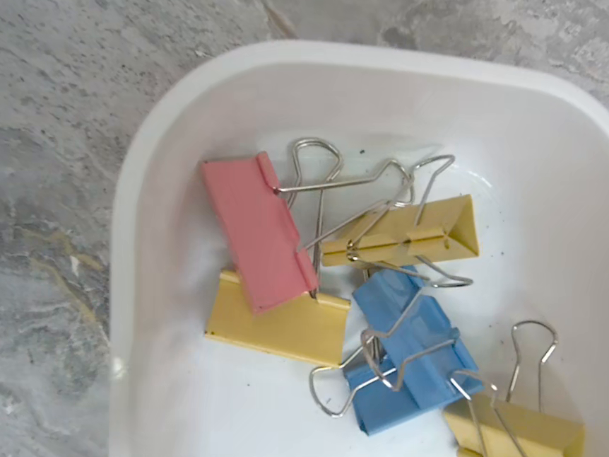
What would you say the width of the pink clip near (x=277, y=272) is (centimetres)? 2.4cm or so.
